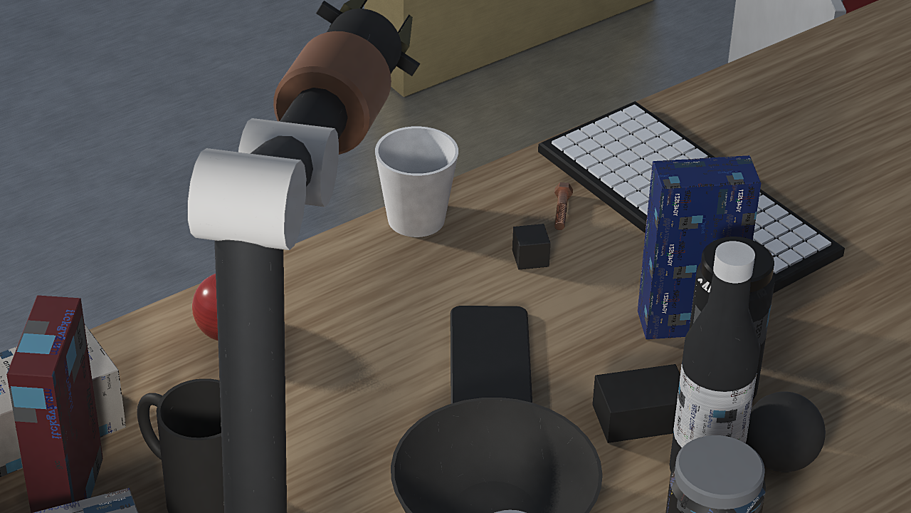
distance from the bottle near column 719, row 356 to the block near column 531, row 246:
0.34 m.
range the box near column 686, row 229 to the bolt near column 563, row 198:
0.24 m.
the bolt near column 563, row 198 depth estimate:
1.88 m.
